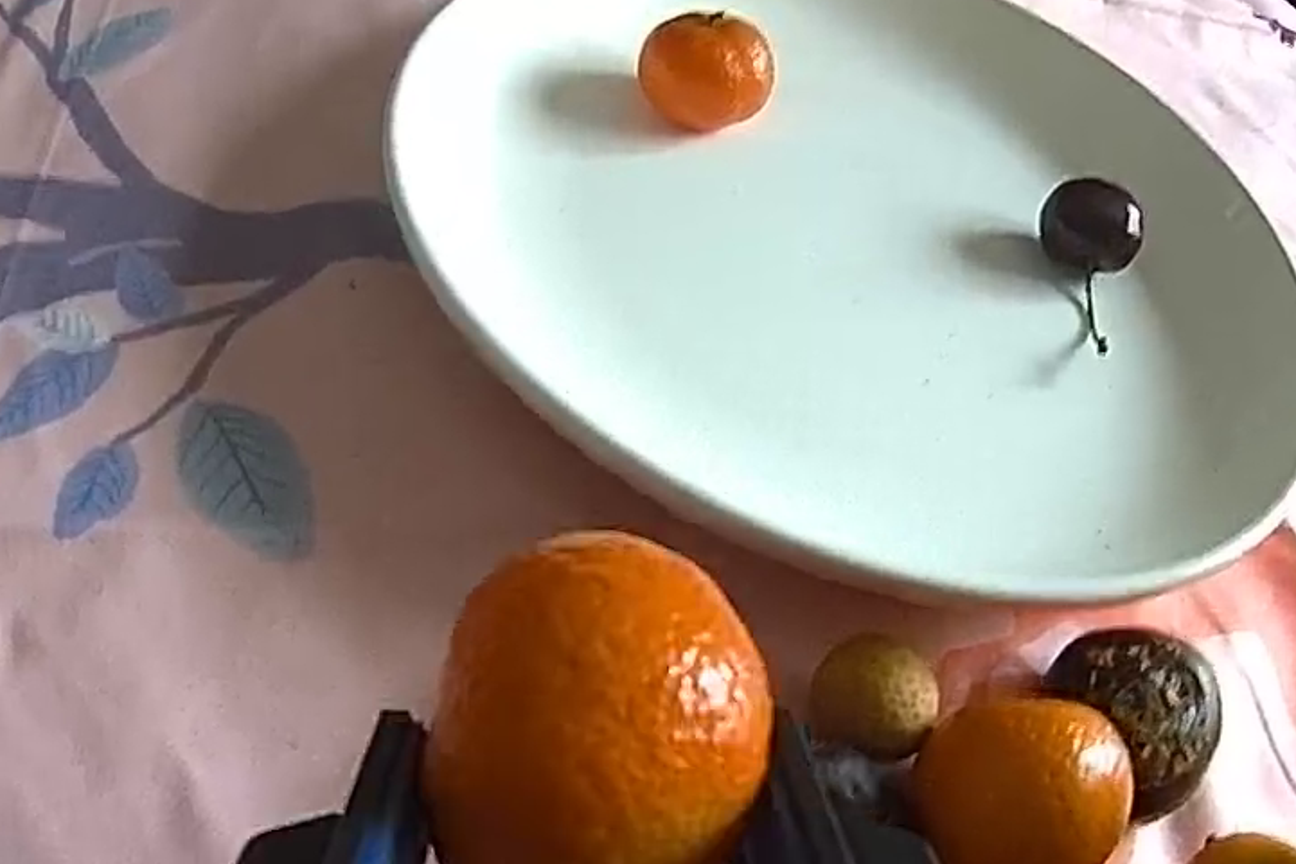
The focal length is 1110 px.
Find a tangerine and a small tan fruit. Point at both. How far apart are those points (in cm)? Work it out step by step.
Tangerine: pixel (595, 755), depth: about 9.9 cm
Small tan fruit: pixel (874, 697), depth: about 18.9 cm
Offset across the image: about 5.3 cm
Depth offset = 18.9 - 9.9 = 9.0 cm
Straight-line distance = sqrt(offset across the image^2 + depth offset^2) = sqrt(5.3^2 + 9.0^2) = 10.4 cm
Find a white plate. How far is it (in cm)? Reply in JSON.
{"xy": [806, 324], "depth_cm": 26.5}
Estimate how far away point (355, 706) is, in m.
0.20
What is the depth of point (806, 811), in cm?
9.4
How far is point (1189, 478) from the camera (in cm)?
24.3
